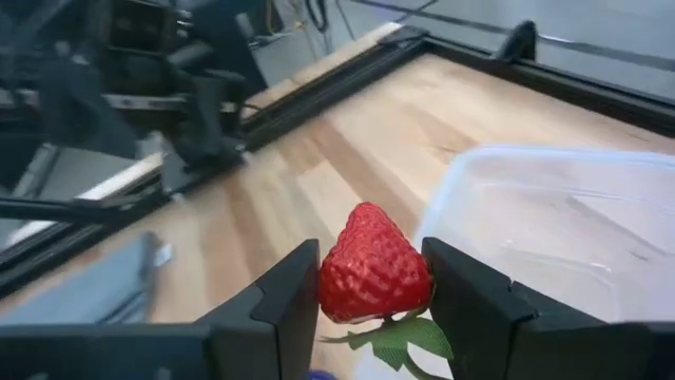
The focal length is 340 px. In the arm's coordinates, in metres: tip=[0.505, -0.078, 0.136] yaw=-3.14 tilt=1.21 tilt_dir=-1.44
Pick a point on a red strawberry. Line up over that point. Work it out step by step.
Red strawberry: at (371, 263)
Spot straight below the gripper: (372, 250)
Error right in the picture ≈ 0.002 m
Error up in the picture ≈ -0.013 m
Picture right, in the arm's axes = (cos(yaw), sin(yaw)) = (cos(-3.14), sin(-3.14)) = (-1.000, -0.002)
Picture up, in the arm's axes = (-sin(yaw), cos(yaw)) = (0.002, -1.000)
Move = error right · picture right + error up · picture up = 0.002 · (-1.000, -0.002) + (-0.013) · (0.002, -1.000) = (-0.002, 0.013) m
New position = tip + move = (0.505, -0.078) + (-0.002, 0.013) = (0.503, -0.065) m
Length of the move = √((-0.002)² + 0.013²) = 0.013 m
Already lined up (within 0.02 m)? 0.013 < 0.02, so yes
